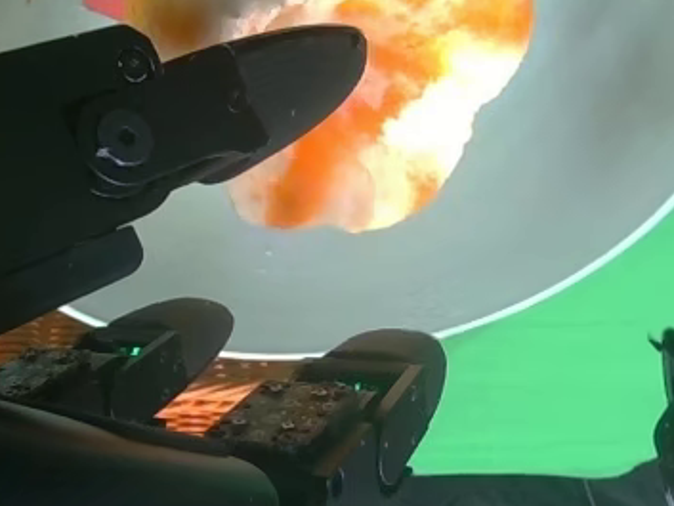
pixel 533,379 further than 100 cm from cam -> No
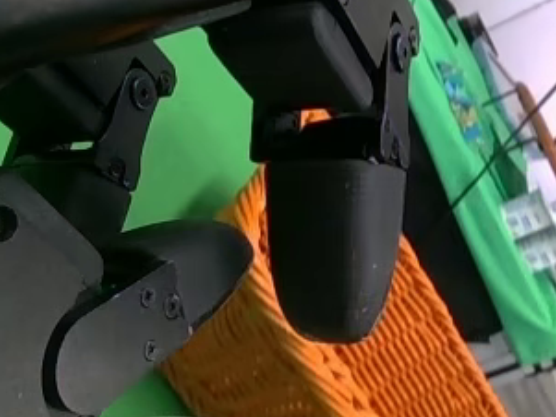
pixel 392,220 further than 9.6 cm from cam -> Yes
